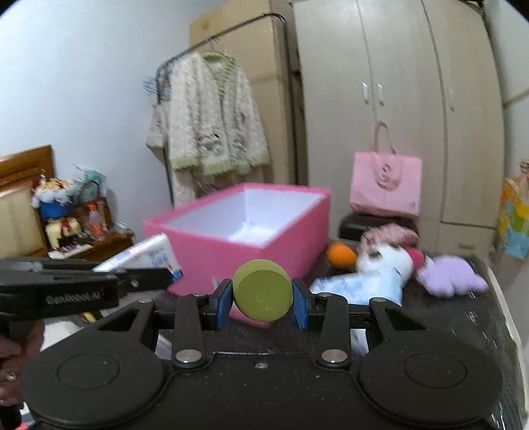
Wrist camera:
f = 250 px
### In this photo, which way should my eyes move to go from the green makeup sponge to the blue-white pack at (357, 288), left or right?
right

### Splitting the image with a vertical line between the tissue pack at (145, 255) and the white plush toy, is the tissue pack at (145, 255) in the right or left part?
left

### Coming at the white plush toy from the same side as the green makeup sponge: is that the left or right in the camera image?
left

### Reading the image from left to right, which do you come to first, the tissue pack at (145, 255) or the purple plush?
the tissue pack

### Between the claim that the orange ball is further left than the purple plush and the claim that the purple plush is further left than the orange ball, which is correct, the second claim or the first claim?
the first claim

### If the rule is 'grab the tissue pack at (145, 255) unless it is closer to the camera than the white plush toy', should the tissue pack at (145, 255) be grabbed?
no

